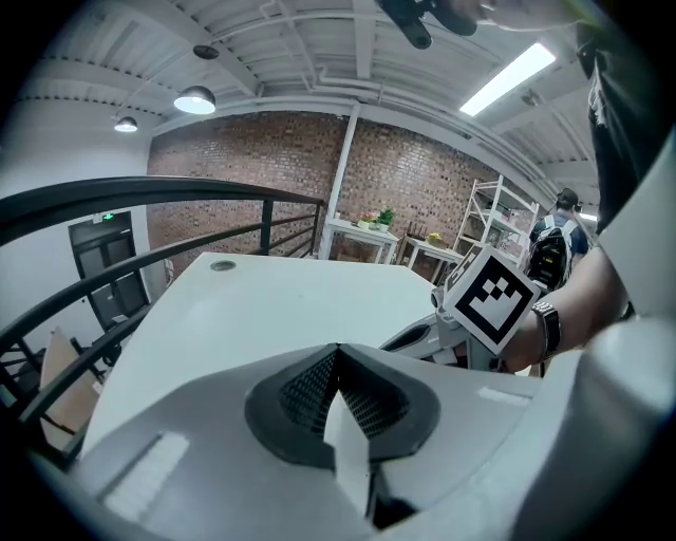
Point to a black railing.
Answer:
[158,194]

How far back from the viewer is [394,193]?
2.248 metres

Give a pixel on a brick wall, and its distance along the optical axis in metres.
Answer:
(254, 170), 2.289 metres

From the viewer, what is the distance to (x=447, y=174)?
6.672 feet

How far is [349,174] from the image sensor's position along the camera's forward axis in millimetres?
2211

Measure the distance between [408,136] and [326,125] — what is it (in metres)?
1.251

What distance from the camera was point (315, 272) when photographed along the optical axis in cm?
46.3

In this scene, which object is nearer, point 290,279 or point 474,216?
point 290,279

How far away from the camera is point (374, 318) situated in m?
0.319

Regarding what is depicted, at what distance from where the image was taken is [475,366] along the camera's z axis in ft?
0.325

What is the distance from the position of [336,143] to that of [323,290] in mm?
2578

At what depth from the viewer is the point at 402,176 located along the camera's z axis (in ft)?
7.030

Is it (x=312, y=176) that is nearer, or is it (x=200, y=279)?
(x=200, y=279)

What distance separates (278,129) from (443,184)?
2790 mm

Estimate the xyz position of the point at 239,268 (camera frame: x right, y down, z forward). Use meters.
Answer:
(-0.258, 0.001, 0.376)

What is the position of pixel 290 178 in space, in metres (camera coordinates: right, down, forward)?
(-0.764, -1.448, 2.306)

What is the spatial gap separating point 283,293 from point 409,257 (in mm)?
2544

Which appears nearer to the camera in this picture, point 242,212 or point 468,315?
point 468,315

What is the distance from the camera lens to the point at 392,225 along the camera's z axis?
7.932 ft
